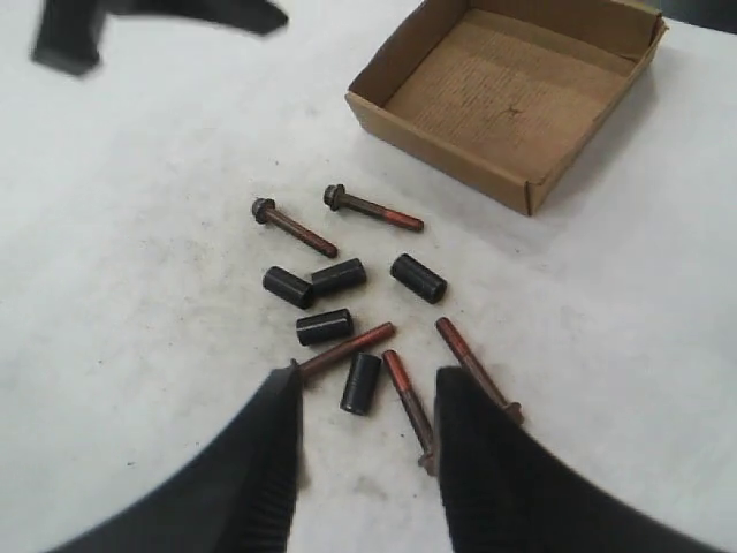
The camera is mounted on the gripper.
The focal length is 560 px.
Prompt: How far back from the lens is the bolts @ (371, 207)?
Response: Approximately 392 mm.

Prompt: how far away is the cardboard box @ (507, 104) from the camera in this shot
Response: Depth: 411 mm.

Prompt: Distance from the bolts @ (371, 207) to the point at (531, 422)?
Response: Straight line: 171 mm.

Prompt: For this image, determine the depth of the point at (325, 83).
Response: It's about 468 mm away.

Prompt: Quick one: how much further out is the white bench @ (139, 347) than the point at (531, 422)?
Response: 86 mm more distance.

